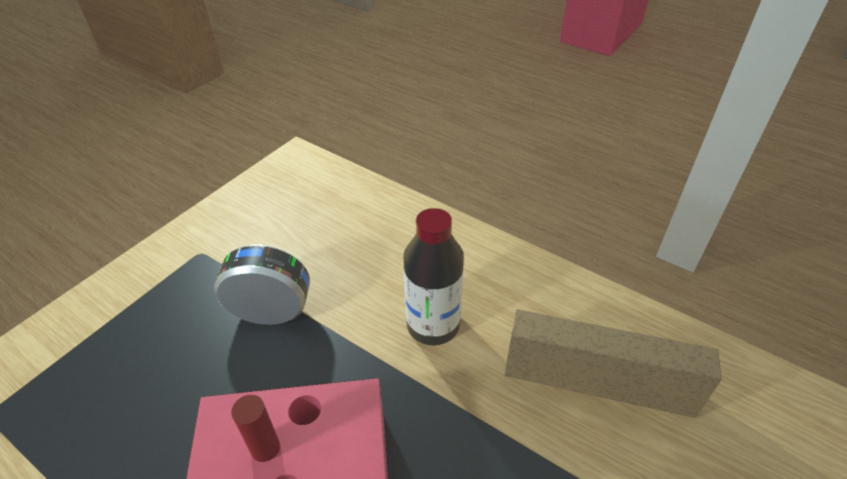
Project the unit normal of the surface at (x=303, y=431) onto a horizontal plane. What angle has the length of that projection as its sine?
Approx. 0 deg.
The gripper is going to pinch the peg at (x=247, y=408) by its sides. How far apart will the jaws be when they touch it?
Approx. 2 centimeters.
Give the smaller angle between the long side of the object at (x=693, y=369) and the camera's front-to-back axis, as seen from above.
Approx. 75 deg.
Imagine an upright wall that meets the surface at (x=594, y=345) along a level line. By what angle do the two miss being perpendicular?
Approx. 0 deg.
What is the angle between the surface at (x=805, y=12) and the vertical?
Approx. 0 deg.
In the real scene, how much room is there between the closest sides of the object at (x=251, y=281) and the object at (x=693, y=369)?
Approx. 19 centimeters.
